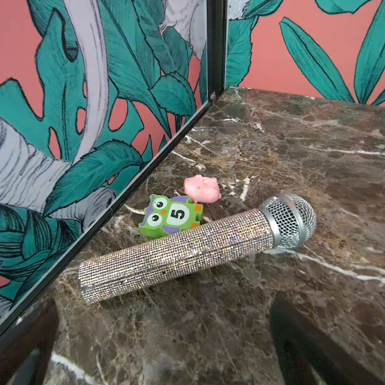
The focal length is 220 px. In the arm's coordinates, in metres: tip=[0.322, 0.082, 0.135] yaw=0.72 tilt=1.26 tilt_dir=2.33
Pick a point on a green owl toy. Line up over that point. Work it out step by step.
Green owl toy: pixel (170, 217)
Going straight down, the gripper lands at: (180, 362)
Offset right in the image ~ -0.001 m
Offset up in the image ~ 0.125 m
Image right, in the arm's axes = (cos(yaw), sin(yaw)) = (cos(0.72), sin(0.72)) = (0.752, 0.659)
Image up, in the arm's axes = (-sin(yaw), cos(yaw)) = (-0.659, 0.752)
Move = offset right * image right + offset up * image up = -0.001 * (0.752, 0.659) + 0.125 * (-0.659, 0.752) = (-0.083, 0.093) m
New position = tip + move = (0.322, 0.082) + (-0.083, 0.093) = (0.239, 0.175) m
Length of the move = sqrt((-0.083)**2 + 0.093**2) = 0.125 m
Lined up before the move (within 0.02 m)? 0.125 >= 0.02, so no
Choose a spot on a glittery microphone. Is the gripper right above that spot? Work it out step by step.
Glittery microphone: pixel (177, 257)
Going straight down, the gripper lands at: (180, 362)
Offset right in the image ~ 0.006 m
Offset up in the image ~ 0.067 m
Image right, in the arm's axes = (cos(yaw), sin(yaw)) = (cos(0.72), sin(0.72)) = (0.752, 0.659)
Image up, in the arm's axes = (-sin(yaw), cos(yaw)) = (-0.659, 0.752)
Move = offset right * image right + offset up * image up = 0.006 * (0.752, 0.659) + 0.067 * (-0.659, 0.752) = (-0.040, 0.054) m
New position = tip + move = (0.322, 0.082) + (-0.040, 0.054) = (0.282, 0.136) m
Length of the move = sqrt((-0.040)**2 + 0.054**2) = 0.067 m
Lined up (within 0.02 m)? 0.067 >= 0.02, so no
